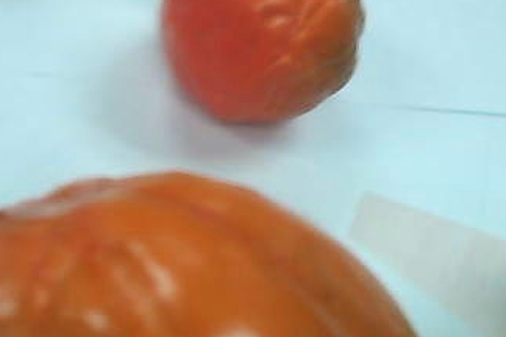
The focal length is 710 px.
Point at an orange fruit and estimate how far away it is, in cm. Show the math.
Pixel: (261, 5)
Opposite edges: (163, 14), (361, 14)
Apparent size = 361 - 163 = 198 px
Actual size ≈ 6.8 cm
Distance = focal length · actual size / apparent size = 710 · 6.8 / 198 = 24.4 cm
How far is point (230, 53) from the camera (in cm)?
23.6
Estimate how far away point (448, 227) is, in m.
0.270
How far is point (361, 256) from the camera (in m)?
0.255
